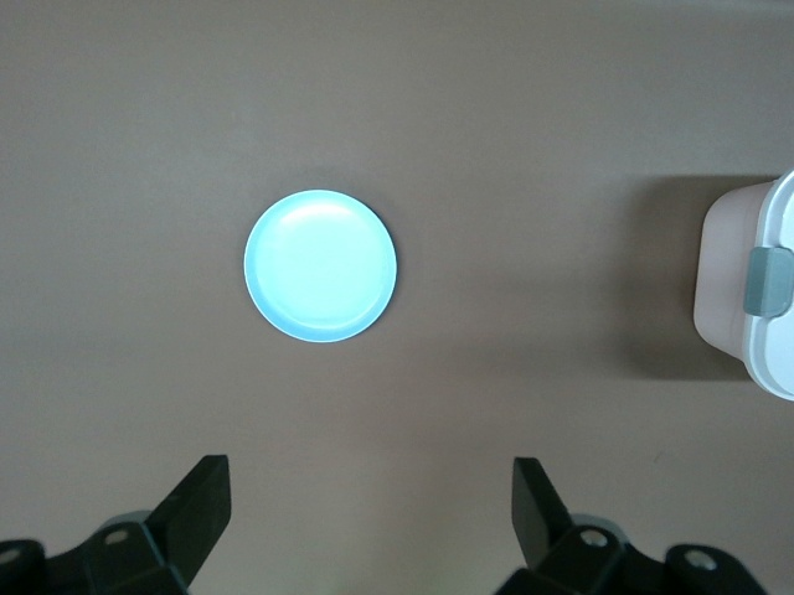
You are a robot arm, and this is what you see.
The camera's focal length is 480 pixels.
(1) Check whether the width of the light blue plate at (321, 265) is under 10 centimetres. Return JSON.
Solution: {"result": false}
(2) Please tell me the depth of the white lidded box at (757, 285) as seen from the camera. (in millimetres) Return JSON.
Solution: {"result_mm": 447}
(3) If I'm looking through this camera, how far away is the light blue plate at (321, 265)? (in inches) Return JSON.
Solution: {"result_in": 23.5}
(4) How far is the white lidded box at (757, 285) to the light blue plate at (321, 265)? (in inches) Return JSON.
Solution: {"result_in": 18.1}
